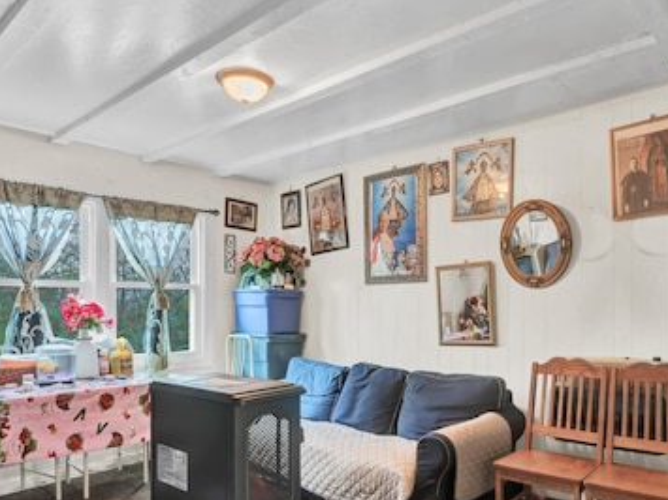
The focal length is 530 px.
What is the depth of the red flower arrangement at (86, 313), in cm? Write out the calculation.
Edge pixels: (62, 320), (113, 321)
Real size ~ 32.5 cm
Apparent size = sqrt((113 - 62)**2 + (321 - 320)**2) = 51 px
Depth = focal length * real size / apparent size = 530 * 32.5 / 51 = 337.7 cm
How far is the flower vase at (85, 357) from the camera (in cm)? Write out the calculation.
Edge pixels: (86, 329), (86, 379)
Real size ~ 31.8 cm
Apparent size = 379 - 329 = 50 px
Depth = focal length * real size / apparent size = 530 * 31.8 / 50 = 337.1 cm
